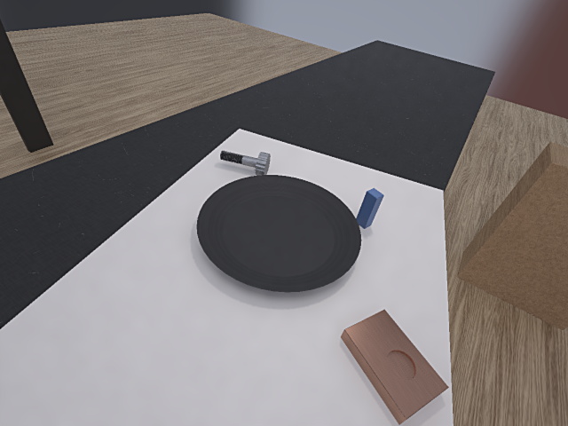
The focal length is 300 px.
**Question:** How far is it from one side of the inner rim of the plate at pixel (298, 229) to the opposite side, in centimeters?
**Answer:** 20.9 cm.

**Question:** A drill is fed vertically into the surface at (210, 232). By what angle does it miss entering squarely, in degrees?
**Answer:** 28°.

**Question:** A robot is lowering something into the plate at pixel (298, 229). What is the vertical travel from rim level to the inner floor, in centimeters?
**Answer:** 1.6 cm.

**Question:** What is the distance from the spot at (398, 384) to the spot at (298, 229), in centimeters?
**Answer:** 21.2 cm.

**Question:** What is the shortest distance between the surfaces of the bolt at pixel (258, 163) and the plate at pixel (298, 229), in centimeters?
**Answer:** 0.7 cm.

